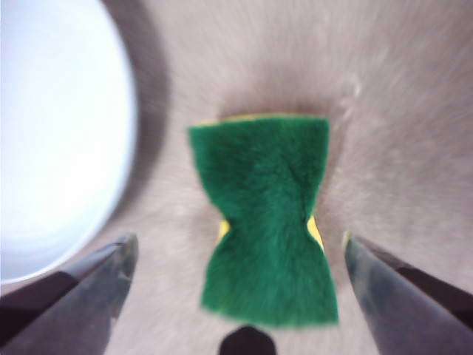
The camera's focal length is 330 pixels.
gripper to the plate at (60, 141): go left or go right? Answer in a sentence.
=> Measured against the claw, the plate at (60, 141) lies left.
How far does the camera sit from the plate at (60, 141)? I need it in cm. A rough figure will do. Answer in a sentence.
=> The plate at (60, 141) sits 21 cm from the camera.
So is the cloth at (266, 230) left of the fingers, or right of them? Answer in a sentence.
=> Relative to the end effector, the cloth at (266, 230) falls on the right.
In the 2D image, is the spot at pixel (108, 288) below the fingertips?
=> Yes.
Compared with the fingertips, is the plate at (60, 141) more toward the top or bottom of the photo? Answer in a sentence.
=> The plate at (60, 141) is nearer the top of the photo than the fingertips.
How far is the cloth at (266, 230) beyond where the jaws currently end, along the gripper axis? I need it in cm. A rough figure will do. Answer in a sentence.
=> For the fingertips to be even with the cloth at (266, 230), the arm must advance 2 cm.
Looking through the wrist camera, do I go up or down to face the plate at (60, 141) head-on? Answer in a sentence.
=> In the camera picture, the vertical way to aim at the plate at (60, 141) is up.
